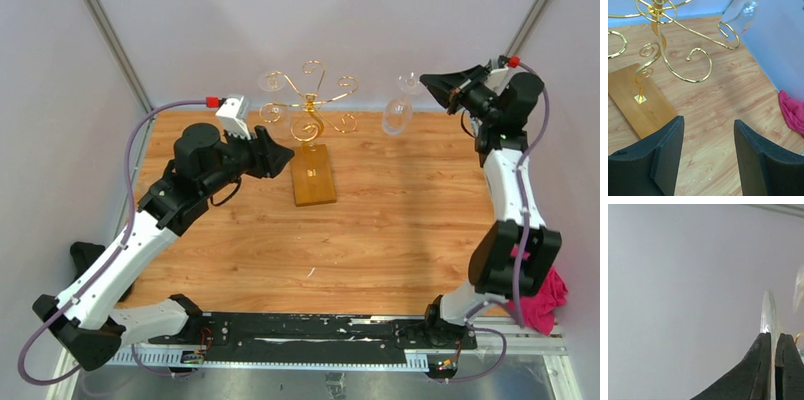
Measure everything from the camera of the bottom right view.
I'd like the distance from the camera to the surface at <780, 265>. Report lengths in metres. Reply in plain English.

The surface at <780, 265> has a depth from the camera of 0.976 metres.

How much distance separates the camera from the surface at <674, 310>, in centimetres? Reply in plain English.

In camera coordinates, the surface at <674, 310> has a depth of 100.3 centimetres.

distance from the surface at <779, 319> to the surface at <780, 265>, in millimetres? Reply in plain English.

The straight-line distance between the surface at <779, 319> and the surface at <780, 265> is 153 millimetres.

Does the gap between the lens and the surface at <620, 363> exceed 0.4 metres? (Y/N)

Y

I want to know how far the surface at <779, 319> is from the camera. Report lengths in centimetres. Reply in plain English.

In camera coordinates, the surface at <779, 319> has a depth of 96.3 centimetres.

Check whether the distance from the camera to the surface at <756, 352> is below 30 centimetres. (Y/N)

Y

